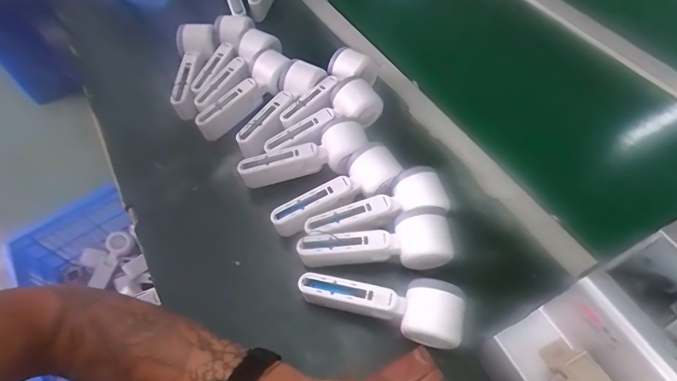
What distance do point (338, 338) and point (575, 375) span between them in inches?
8.86

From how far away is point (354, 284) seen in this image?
0.397m

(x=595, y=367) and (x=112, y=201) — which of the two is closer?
(x=595, y=367)

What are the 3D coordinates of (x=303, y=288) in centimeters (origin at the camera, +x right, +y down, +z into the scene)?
(-3.6, 10.2, 40.8)

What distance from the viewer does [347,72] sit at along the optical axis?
535mm

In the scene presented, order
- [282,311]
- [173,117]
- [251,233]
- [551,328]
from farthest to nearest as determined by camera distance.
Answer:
[173,117] → [251,233] → [282,311] → [551,328]

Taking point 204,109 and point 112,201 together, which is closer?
point 204,109

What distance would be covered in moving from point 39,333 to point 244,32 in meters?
0.452

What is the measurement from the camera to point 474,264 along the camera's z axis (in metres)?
0.447

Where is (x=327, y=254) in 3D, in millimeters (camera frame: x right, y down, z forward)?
(-12, 70, 429)

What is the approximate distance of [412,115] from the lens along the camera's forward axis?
548 millimetres

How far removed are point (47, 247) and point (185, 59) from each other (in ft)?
1.910

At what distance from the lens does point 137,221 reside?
48.6cm

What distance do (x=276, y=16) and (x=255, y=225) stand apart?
1.291 ft

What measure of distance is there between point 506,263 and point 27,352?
1.500 ft

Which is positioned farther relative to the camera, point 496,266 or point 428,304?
point 496,266

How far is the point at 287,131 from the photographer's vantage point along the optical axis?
0.506 m

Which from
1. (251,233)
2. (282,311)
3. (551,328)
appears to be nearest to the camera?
(551,328)

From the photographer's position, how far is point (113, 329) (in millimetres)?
330

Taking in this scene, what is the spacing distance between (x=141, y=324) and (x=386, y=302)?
0.729ft

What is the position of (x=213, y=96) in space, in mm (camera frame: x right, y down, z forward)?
(-173, -130, 543)

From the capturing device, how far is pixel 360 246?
42.2cm

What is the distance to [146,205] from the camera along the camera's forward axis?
1.642 ft
